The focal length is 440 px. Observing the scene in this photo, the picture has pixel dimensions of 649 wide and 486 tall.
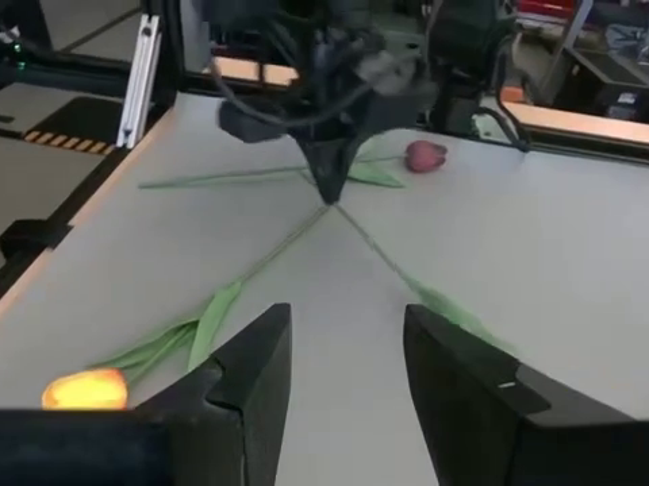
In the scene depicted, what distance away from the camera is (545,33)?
11.353 ft

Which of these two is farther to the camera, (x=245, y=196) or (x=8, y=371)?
(x=245, y=196)

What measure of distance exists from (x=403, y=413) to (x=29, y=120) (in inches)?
90.87

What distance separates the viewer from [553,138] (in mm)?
568

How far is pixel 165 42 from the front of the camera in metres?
0.498

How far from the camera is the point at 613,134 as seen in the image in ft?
1.974

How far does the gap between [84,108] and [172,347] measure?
2.233 m

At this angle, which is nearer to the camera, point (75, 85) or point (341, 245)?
point (341, 245)

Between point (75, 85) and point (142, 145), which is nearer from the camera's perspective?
point (142, 145)

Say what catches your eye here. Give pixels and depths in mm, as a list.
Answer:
- red-purple tulip [423, 157]: 484 mm

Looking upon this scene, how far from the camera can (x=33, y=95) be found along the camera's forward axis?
84.80 inches

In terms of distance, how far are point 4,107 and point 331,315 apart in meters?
2.408

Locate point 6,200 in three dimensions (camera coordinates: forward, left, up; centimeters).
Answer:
(153.6, 116.0, 15.5)

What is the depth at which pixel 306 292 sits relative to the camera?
0.347 meters

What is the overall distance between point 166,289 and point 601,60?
7.752ft

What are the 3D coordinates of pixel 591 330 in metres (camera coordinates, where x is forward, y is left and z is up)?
(0.355, -0.214, -0.070)

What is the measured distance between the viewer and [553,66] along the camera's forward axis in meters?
2.235

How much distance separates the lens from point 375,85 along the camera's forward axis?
0.287 meters
